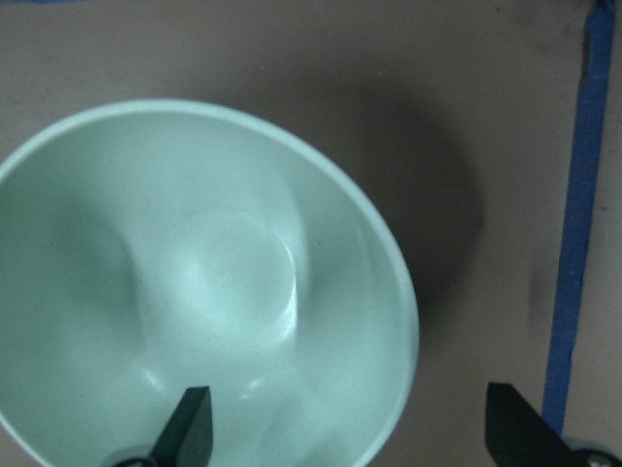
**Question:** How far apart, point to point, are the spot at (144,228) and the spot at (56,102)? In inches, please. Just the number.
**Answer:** 2.3

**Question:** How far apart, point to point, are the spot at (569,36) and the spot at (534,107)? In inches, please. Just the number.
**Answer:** 1.0

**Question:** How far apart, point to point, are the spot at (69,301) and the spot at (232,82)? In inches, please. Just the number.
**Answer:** 3.9

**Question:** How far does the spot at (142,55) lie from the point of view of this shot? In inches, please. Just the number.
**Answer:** 6.4

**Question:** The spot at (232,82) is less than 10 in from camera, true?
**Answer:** yes

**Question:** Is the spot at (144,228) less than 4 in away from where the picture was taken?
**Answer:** no

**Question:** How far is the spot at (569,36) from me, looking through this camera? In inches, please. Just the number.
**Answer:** 6.0

